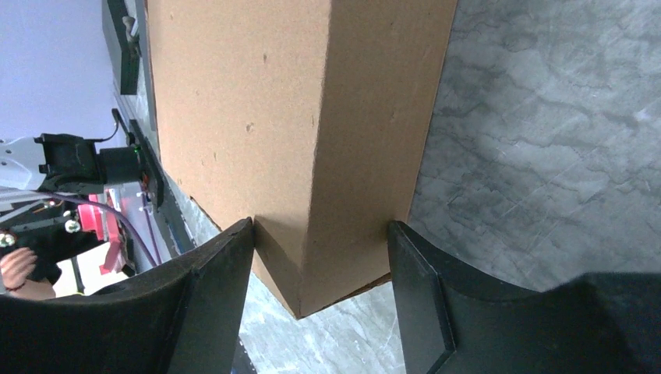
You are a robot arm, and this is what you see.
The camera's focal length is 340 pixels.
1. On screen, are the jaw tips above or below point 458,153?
below
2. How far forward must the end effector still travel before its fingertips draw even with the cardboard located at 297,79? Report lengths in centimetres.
1.2
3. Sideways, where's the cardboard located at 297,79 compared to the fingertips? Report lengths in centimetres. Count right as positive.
-0.7
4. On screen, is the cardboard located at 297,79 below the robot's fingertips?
no
